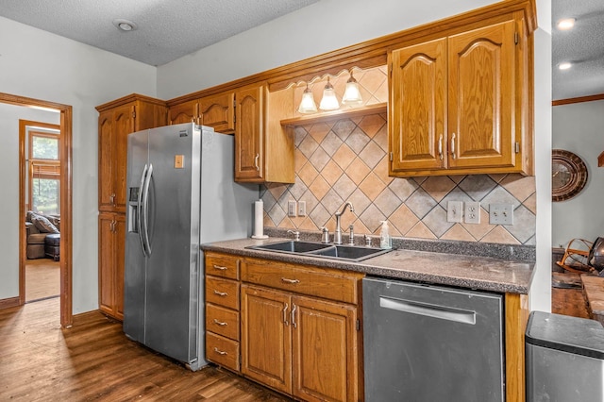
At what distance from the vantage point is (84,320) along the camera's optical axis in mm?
3447

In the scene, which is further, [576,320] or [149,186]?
[149,186]

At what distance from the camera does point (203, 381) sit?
234 centimetres

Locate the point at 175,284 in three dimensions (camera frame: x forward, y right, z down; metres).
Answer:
(2.56, -0.89, 0.59)

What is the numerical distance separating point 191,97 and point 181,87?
0.86m

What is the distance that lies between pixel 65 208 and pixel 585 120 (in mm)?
6754

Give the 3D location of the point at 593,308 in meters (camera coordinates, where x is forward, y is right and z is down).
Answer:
(2.03, 1.63, 0.60)

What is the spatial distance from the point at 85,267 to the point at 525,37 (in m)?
3.94

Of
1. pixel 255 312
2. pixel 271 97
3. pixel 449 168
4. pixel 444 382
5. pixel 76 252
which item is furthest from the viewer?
pixel 76 252

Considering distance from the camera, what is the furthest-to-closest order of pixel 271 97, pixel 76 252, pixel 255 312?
pixel 76 252
pixel 271 97
pixel 255 312

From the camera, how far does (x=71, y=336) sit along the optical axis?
308 cm

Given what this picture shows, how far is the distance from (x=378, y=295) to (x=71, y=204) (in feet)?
10.2

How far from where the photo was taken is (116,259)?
3.39m

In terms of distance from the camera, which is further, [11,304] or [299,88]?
[11,304]

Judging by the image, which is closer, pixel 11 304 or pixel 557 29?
pixel 557 29

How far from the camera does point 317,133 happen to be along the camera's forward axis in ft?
9.09

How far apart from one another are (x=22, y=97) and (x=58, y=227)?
5.30 metres

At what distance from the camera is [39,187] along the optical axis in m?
7.94

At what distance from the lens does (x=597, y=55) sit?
3740mm

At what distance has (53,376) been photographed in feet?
7.86

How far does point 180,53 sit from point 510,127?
332 cm

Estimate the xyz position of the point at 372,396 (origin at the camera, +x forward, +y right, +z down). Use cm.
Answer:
(172, 33, 93)

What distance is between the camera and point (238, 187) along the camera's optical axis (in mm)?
2854
